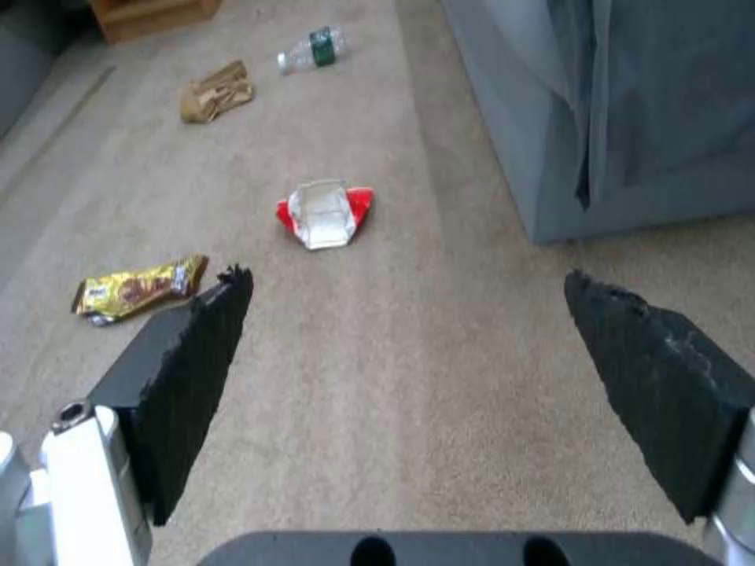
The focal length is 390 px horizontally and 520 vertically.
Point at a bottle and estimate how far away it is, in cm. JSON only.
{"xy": [323, 45], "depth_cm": 96.5}
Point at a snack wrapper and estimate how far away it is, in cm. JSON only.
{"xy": [106, 299], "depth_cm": 60.3}
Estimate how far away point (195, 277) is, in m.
0.603
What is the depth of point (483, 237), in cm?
56.0
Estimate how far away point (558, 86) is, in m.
0.379
